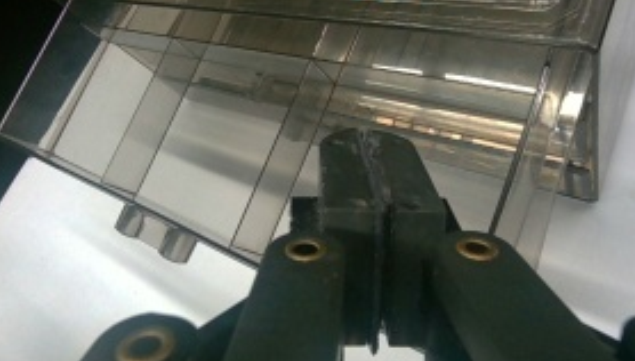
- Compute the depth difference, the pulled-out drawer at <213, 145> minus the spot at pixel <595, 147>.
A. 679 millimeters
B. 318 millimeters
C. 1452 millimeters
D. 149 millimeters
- D.
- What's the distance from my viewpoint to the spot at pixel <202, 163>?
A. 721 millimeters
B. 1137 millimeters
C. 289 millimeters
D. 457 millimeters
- C.
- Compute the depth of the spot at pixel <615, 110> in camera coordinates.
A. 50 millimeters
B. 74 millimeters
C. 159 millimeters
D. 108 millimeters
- C.
